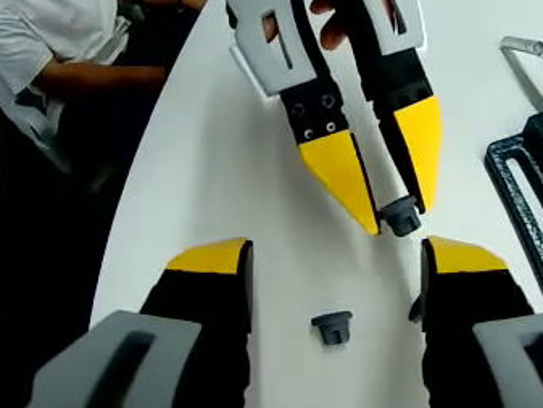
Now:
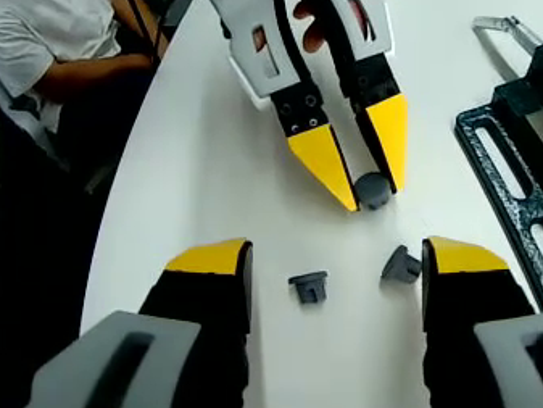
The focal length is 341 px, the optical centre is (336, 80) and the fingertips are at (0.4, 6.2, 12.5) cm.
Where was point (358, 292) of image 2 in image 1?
[381, 330]
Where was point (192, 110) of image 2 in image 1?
[202, 120]
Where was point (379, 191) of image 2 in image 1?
[404, 210]
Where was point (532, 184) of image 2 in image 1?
out of view
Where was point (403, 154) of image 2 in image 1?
[435, 166]
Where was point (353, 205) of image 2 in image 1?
[374, 226]
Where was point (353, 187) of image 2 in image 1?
[375, 205]
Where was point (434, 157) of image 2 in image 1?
[461, 183]
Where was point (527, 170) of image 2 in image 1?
out of view
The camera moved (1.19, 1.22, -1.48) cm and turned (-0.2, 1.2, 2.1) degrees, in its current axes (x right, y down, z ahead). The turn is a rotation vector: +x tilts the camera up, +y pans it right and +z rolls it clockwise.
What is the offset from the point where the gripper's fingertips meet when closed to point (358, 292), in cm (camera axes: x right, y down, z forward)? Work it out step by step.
Same point in image 1: (381, 330)
Lens distortion: too large to triangulate
Estimated depth ≈ 13.7 cm
Right of the camera ≈ 1.0 cm
Down from the camera ≈ 9.9 cm
Offset = (right, down, depth) - fingertips = (1.0, 9.9, 13.7) - (0.4, 6.2, 12.5) = (0.6, 3.7, 1.2) cm
Between the fingers? no
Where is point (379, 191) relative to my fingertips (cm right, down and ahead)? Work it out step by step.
Same point in image 1: (404, 210)
Lens distortion: too large to triangulate
Estimated depth ≈ 16.1 cm
Right of the camera ≈ 2.1 cm
Down from the camera ≈ 5.4 cm
Offset = (right, down, depth) - fingertips = (2.1, 5.4, 16.1) - (0.4, 6.2, 12.5) = (1.7, -0.8, 3.6) cm
Between the fingers? no
